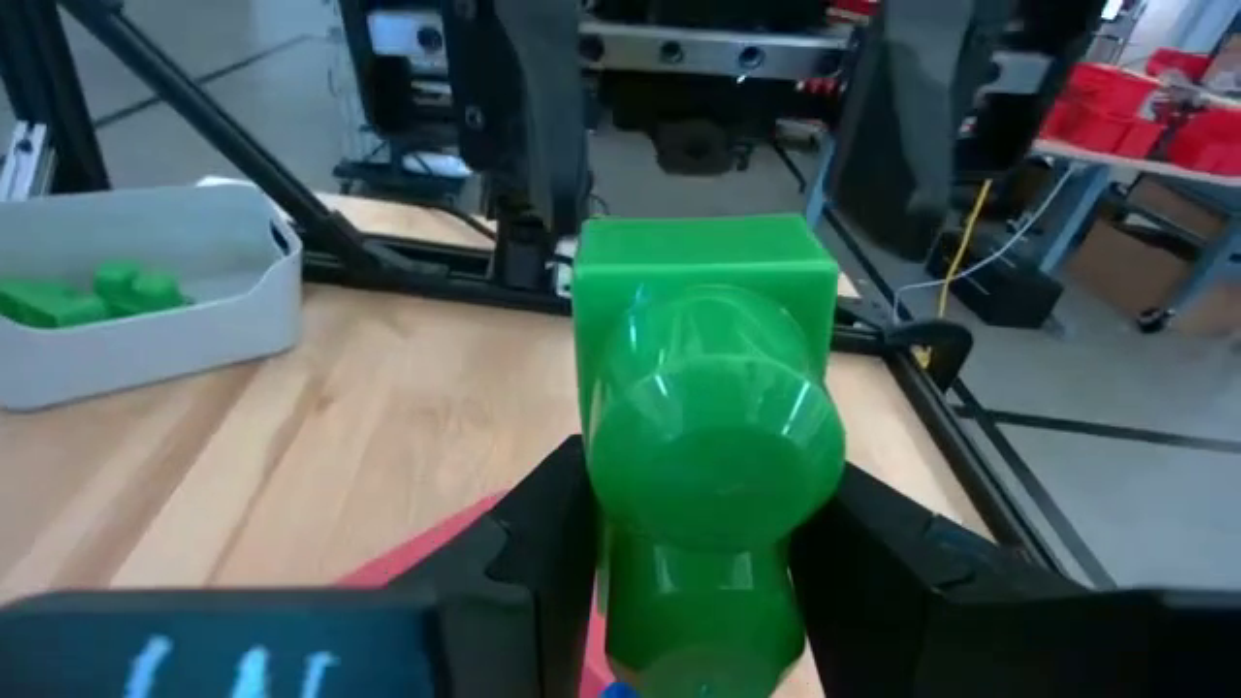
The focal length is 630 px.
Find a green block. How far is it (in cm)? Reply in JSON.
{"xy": [704, 293], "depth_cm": 7.6}
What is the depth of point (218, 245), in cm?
50.1
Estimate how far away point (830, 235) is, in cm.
330.3
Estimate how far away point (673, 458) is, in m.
0.07
